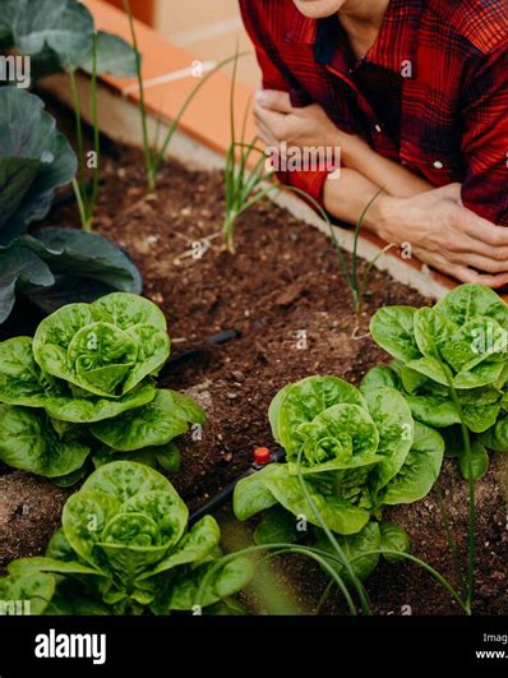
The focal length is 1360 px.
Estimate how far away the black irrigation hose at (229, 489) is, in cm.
193.4
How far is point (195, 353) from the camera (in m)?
2.273
